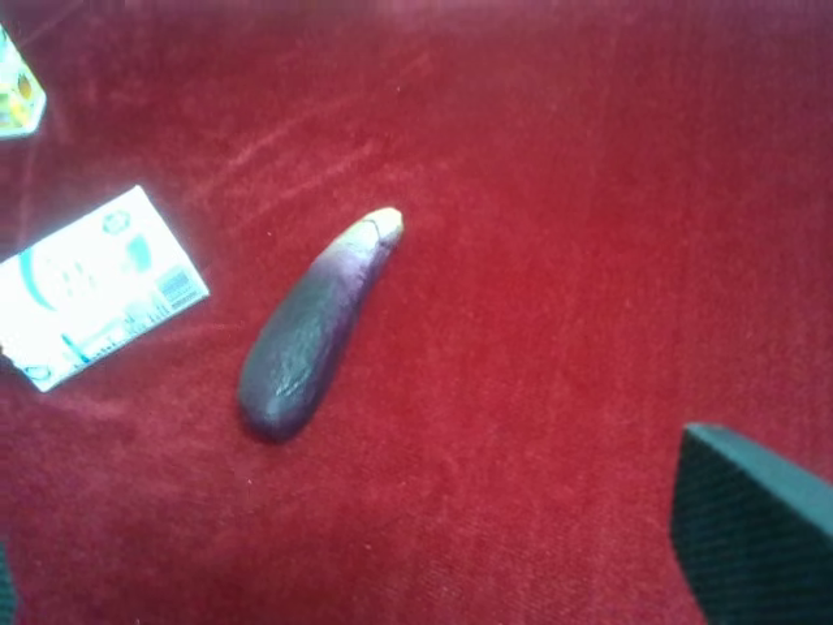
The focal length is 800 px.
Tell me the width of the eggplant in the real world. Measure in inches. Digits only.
1.6
